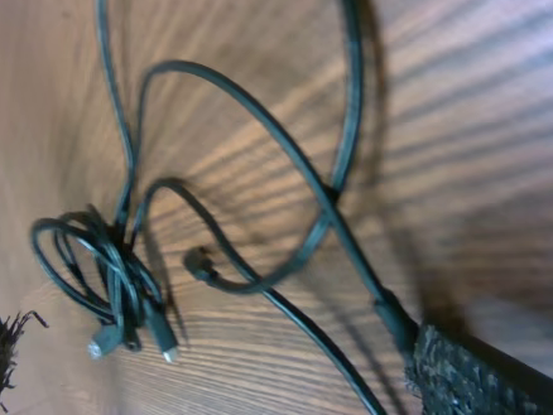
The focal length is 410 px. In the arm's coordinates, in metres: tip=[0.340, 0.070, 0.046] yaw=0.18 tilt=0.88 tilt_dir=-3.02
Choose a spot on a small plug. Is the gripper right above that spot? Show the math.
Small plug: at (159, 327)
Going straight down, the gripper lands at: (360, 253)
Gap right in the picture ≈ -0.113 m
Gap up in the picture ≈ -0.100 m
Picture right, in the arm's axes = (cos(yaw), sin(yaw)) = (cos(0.18), sin(0.18)) = (0.984, 0.179)
Picture up, in the arm's axes = (-sin(yaw), cos(yaw)) = (-0.179, 0.984)
Move = gap right × picture right + gap up × picture up = -0.113 × (0.984, 0.179) + (-0.100) × (-0.179, 0.984) = (-0.093, -0.119) m
New position = tip + move = (0.340, 0.070) + (-0.093, -0.119) = (0.247, -0.049) m
Length of the move = √((-0.093)² + (-0.119)²) = 0.151 m
Lined up (within 0.02 m)? 0.151 ≥ 0.02, so no
